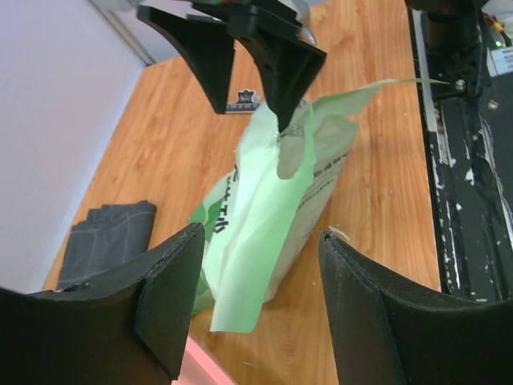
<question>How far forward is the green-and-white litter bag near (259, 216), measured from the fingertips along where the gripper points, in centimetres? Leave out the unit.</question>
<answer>4.1</answer>
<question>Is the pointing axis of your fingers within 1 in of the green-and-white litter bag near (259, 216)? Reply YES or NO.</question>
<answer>NO</answer>
